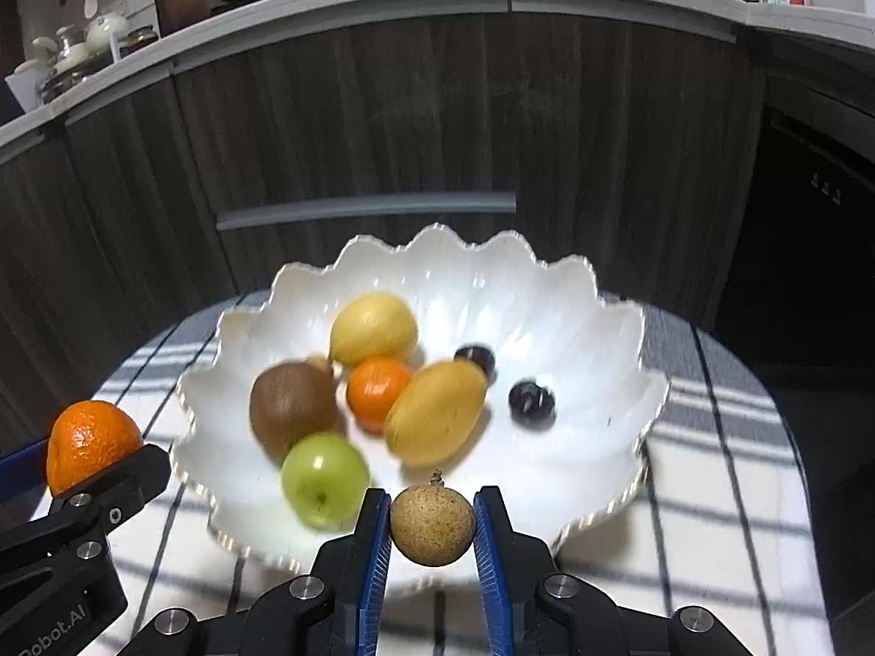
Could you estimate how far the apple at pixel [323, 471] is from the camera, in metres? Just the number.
0.221
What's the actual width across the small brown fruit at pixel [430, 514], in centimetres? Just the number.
2.1
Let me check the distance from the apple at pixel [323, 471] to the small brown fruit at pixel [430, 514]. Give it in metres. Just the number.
0.129
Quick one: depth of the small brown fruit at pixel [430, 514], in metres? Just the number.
0.104
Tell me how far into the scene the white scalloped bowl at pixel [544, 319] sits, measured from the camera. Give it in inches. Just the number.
12.4
